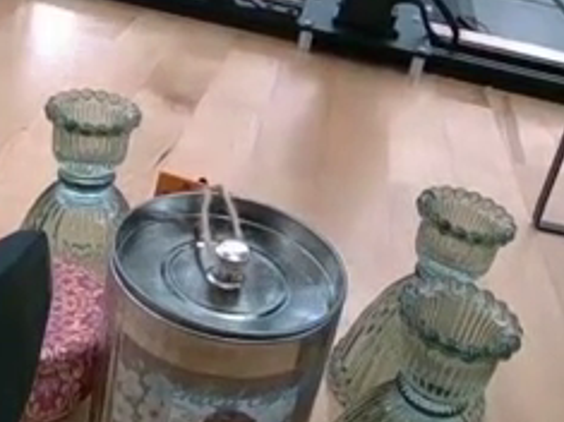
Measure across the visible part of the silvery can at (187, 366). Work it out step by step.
Actual span ≈ 6.6 cm
Endpoints: (106, 343), (314, 403)
Apparent span = √((314 - 106)² + (403 - 343)²) = 216 px
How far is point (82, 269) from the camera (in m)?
0.305
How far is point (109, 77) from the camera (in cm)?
58.2
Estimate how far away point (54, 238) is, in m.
0.327
